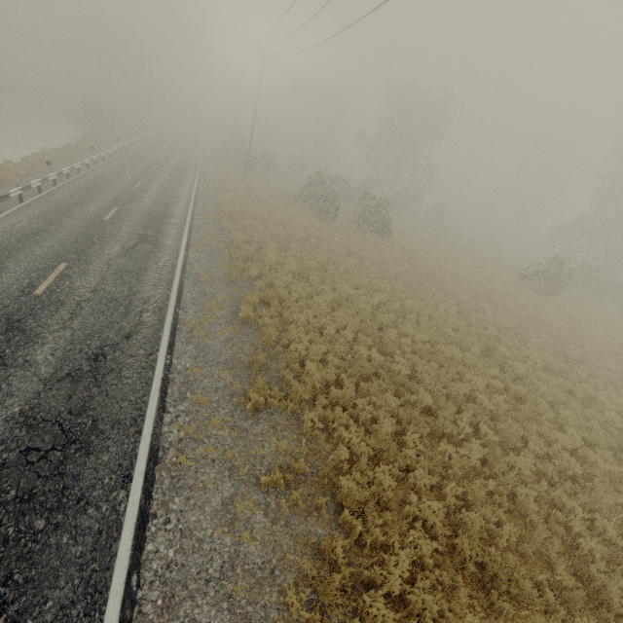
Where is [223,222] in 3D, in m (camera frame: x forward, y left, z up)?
(18.02, 5.10, 5.15)

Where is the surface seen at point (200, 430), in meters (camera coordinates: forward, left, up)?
(6.88, 2.46, -2.63)

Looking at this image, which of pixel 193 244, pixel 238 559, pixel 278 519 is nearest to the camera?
pixel 238 559

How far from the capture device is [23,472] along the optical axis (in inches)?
204

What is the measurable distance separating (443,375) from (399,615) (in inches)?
269

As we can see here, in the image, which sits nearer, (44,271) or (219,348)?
(219,348)

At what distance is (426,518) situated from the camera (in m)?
6.16

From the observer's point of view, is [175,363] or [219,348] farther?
[219,348]

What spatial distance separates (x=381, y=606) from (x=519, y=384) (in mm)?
8764

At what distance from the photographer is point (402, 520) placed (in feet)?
21.0

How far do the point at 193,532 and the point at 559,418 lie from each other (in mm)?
11668

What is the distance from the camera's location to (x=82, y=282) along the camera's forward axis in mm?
10180

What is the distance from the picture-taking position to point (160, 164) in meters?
30.0

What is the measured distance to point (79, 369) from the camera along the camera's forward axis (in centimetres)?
724

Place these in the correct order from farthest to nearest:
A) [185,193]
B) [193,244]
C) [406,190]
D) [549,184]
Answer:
[549,184] > [406,190] > [185,193] > [193,244]

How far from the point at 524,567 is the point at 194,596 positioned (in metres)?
5.90

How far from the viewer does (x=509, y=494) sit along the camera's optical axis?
24.7 ft

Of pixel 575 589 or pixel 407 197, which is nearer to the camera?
pixel 575 589

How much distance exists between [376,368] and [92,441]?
25.8 feet
